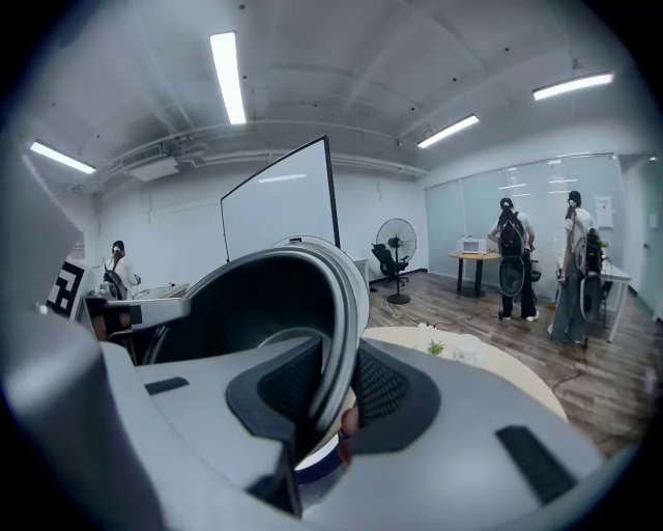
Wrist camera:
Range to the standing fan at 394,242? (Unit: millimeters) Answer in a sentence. The standing fan at 394,242 sits 2488 mm from the camera.
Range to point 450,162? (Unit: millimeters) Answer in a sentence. Point 450,162 sits 2805 mm from the camera.
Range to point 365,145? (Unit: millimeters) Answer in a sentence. Point 365,145 sits 2949 mm from the camera.
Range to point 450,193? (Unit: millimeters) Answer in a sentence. Point 450,193 sits 3022 mm from the camera.
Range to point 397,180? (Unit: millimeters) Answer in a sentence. Point 397,180 sits 3575 mm from the camera.
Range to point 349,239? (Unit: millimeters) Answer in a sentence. Point 349,239 sits 3283 mm from the camera.
